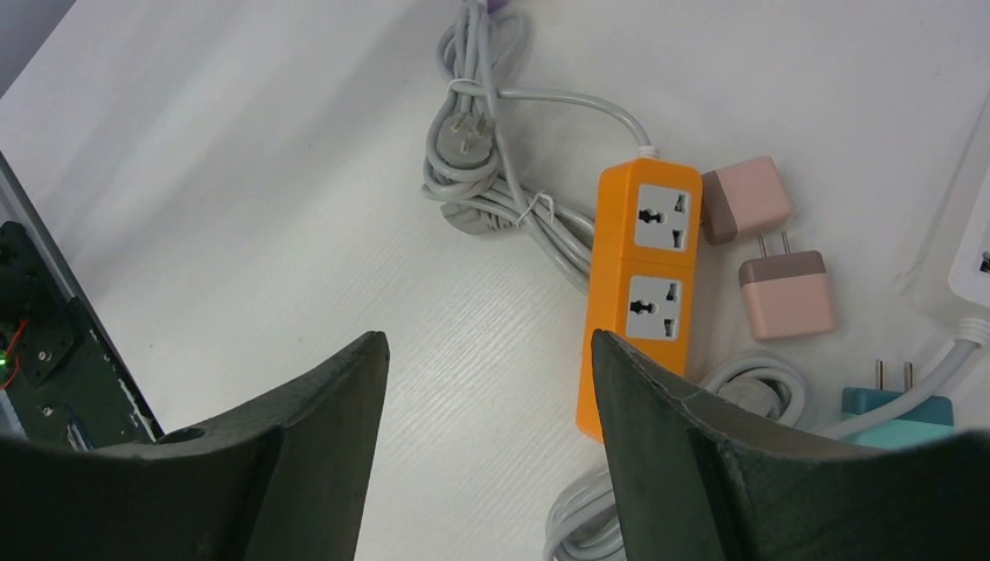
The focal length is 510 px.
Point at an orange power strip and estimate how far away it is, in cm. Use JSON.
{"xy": [648, 219], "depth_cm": 27.3}
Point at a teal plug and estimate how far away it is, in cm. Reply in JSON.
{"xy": [926, 423], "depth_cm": 24.4}
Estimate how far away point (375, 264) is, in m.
0.40
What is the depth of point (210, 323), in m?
0.44
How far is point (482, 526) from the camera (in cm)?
32.9
